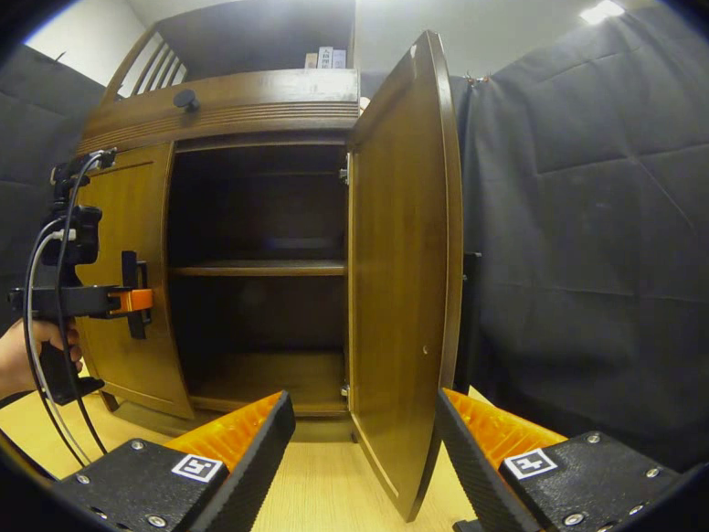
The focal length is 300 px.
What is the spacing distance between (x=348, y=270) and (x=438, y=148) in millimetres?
307

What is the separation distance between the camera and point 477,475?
69 mm

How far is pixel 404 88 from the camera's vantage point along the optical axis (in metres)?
0.200

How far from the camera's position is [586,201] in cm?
59.7

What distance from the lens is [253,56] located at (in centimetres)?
68.3

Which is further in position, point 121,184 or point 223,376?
point 223,376

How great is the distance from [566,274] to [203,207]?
1031 millimetres

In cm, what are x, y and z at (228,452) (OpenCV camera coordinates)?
(-4.8, 8.0, 8.2)

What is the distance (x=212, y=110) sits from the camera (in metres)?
0.385

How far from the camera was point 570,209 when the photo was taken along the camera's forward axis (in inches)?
25.72

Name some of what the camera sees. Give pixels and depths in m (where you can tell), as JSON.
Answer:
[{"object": "shelf", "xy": [257, 269], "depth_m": 0.421}, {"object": "light wooden floor", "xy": [325, 505]}]

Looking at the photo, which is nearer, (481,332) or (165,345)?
(165,345)

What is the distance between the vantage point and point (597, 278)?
0.561m

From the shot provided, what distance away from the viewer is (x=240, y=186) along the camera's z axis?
72.4cm

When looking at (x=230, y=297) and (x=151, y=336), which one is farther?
(x=230, y=297)

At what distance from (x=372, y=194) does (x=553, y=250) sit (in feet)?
2.274

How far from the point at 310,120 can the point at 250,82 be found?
0.504 ft

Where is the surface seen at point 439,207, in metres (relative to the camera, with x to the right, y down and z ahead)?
(0.050, -0.039, 0.162)
